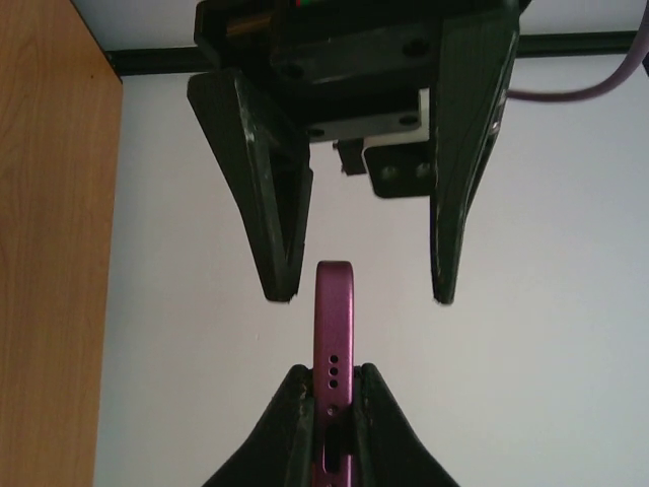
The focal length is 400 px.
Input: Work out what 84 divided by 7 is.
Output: 12
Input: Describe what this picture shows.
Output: A slim pinkish-purple object seen edge-on is held between dark gripper fingers at the bottom, while another black two-fingered gripper hangs open above it against a pale background.
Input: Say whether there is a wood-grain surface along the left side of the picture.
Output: Yes, a brown wood-grain surface runs along the left side.
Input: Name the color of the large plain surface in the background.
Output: White or pale grey
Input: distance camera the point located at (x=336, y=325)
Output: approx. 8.3 cm
